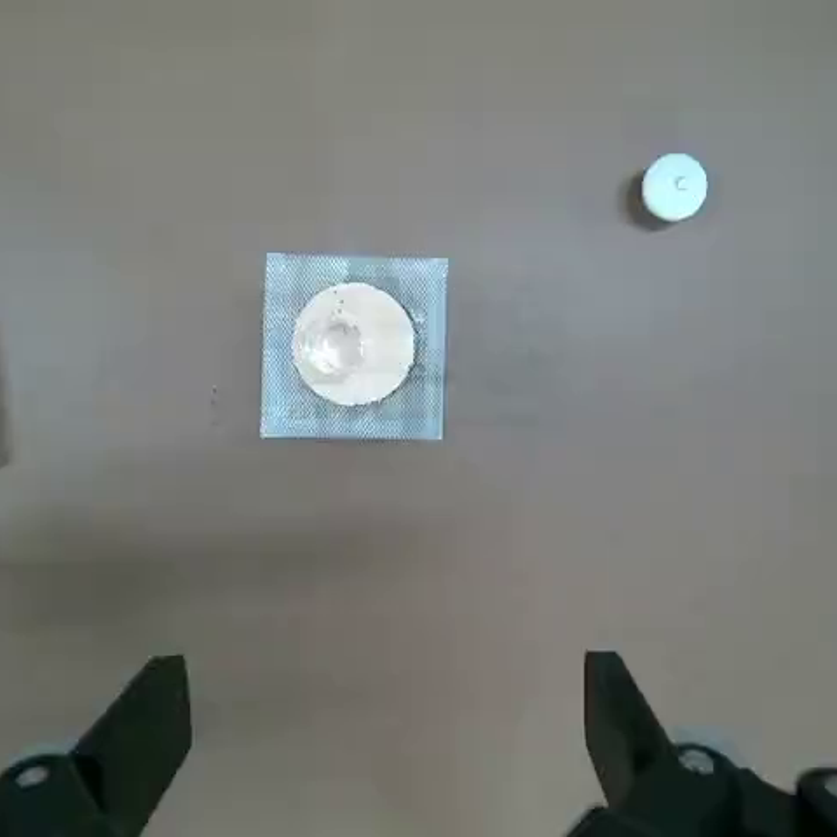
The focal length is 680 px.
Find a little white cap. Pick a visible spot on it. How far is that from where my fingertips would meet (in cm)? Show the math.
Where the fingertips would meet: at (392, 657), depth ≈ 15.6 cm
Little white cap: at (673, 190), depth ≈ 53.9 cm
Ahead = object depth − fingertip depth = 53.9 − 15.6 = 38.3 cm
Right of the fingertips ≈ 20.5 cm
Down from the fingertips ≈ -24.0 cm
Distance = √(ahead² + right² + down²) = √(38.3² + 20.5² + (-24.0)²) = 49.6 cm
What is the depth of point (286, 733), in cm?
62.5
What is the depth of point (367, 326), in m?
0.456
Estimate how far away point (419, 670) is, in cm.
61.7
